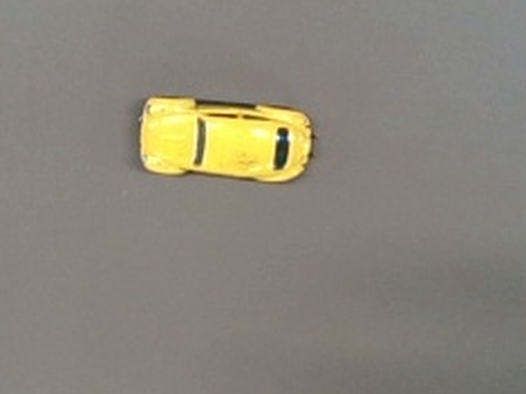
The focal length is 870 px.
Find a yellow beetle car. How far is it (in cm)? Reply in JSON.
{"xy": [263, 144], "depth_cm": 52.0}
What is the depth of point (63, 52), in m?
0.550
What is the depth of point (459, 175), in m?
0.555
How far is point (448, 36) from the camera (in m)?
0.537
